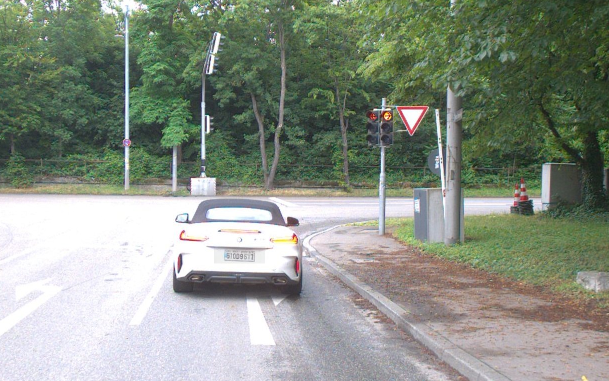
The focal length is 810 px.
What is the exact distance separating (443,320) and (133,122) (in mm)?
41338

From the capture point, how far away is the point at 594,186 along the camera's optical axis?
25.8m

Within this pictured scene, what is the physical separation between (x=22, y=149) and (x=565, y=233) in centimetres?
3653

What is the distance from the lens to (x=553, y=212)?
2620 centimetres

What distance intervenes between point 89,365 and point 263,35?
43.0 m

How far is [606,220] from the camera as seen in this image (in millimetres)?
22483

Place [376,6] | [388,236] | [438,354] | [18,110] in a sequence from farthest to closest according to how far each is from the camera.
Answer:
[18,110]
[388,236]
[376,6]
[438,354]

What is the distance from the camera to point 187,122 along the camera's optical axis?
152 feet

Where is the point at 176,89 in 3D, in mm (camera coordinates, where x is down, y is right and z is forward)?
(-5679, -7566, 47474)

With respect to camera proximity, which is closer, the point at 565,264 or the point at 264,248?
the point at 264,248

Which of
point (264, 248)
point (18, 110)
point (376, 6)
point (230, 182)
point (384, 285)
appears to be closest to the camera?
point (264, 248)

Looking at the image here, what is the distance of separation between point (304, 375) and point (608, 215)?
19.8 metres

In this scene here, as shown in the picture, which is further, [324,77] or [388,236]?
[324,77]

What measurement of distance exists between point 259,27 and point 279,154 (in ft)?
24.9

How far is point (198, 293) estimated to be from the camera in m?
11.3

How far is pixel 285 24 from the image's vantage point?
44460 millimetres

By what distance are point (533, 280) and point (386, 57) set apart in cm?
1200

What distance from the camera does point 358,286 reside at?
12.2 meters

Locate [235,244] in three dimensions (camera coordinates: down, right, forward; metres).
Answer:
(0.69, -0.92, 10.78)

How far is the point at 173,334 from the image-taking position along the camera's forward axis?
8.35 m

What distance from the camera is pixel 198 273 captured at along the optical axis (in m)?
11.0

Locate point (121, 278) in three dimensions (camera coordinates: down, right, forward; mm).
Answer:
(1334, -2927, 12721)
